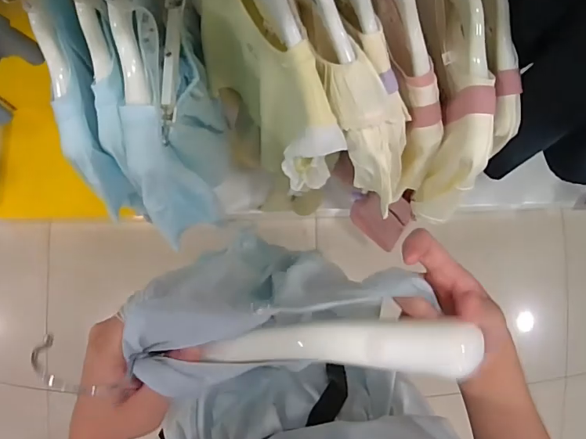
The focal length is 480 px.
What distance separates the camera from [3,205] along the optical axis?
4.127 ft

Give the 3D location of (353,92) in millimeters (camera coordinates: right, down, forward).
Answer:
(64, -129, 483)

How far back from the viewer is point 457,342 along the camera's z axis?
0.286m

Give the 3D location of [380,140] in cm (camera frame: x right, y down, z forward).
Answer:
(9.5, -8.3, 50.6)

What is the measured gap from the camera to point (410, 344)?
279mm

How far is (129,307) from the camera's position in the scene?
0.241 meters

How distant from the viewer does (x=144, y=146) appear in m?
0.487

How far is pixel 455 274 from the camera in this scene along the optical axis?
0.327m

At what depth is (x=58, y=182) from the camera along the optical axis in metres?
1.283

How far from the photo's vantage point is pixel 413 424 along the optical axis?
1.036 feet

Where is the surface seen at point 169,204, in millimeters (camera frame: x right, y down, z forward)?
(-150, -18, 577)

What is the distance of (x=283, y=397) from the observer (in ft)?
1.466
